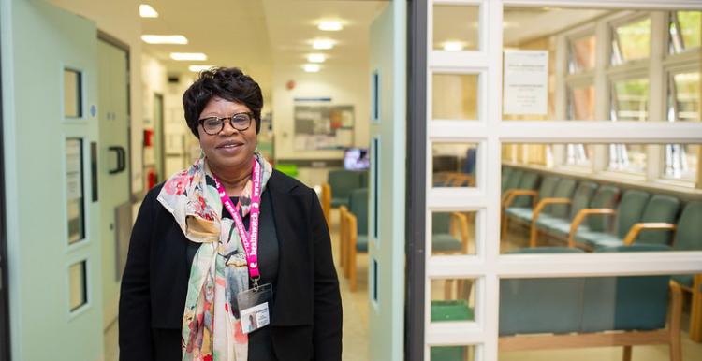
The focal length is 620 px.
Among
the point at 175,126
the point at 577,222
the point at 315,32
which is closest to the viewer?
the point at 577,222

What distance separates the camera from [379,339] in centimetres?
295

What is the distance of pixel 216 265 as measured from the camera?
1.75 m

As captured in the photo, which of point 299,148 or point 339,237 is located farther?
point 299,148

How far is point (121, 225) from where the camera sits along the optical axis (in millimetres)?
4434

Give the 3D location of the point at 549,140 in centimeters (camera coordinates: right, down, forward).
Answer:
(87, -17, 272)

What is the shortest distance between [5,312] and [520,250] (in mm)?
2207

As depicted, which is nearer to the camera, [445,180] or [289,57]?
[445,180]

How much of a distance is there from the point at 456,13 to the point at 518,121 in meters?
0.53

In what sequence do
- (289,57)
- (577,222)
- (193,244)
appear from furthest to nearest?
(289,57)
(577,222)
(193,244)

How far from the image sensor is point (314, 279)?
1.91m

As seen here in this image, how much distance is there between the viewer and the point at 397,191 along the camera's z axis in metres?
2.58

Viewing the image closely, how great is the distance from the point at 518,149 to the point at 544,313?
0.78m

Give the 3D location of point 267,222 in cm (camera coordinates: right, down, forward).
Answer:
(-25, 12, 182)

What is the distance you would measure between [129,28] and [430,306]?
2448mm

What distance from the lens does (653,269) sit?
9.14ft

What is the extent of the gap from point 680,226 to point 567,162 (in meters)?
0.62

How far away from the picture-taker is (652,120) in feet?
9.33

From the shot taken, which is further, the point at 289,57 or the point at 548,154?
the point at 289,57

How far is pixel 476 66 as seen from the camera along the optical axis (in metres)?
2.59

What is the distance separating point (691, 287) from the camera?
3.07 m

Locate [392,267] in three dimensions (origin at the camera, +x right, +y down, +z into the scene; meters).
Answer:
(0.18, 0.37, 2.63)

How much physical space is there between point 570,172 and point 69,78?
2575 millimetres
